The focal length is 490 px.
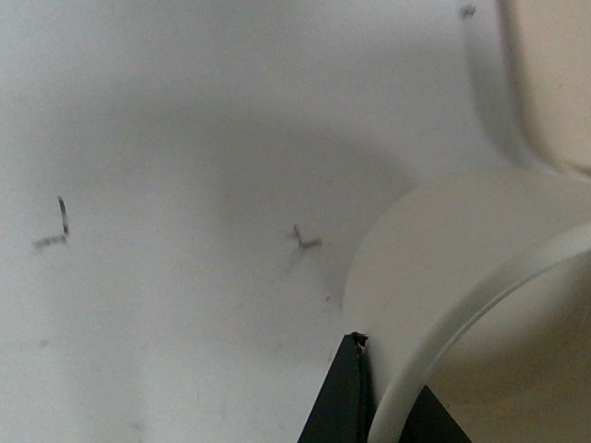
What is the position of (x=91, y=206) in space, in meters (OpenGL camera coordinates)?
(-0.070, 0.005, -0.172)

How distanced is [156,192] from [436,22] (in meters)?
0.12

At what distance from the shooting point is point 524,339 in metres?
0.17

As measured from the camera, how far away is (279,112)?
0.17 metres

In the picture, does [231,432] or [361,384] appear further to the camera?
[231,432]

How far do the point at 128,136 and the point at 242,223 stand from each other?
4.9 cm

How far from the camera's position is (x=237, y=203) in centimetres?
17.5

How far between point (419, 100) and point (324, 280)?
74 mm

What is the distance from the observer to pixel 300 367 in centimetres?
17.9

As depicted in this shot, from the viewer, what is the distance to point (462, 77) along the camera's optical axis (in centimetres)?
17.8

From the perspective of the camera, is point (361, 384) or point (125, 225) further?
point (125, 225)

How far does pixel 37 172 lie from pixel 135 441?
10.1 centimetres

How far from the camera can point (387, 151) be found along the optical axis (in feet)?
0.58

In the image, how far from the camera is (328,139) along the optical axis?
0.579 ft

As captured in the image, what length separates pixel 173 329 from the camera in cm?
17.5

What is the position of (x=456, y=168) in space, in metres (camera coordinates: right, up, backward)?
(0.059, 0.020, -0.179)

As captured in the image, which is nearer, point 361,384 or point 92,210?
point 361,384

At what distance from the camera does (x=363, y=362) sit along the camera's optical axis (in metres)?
0.09

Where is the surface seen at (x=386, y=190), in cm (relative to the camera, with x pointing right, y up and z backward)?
(3.3, 1.1, -17.8)

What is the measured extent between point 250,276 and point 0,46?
0.11 metres

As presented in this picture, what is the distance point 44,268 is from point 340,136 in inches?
4.45
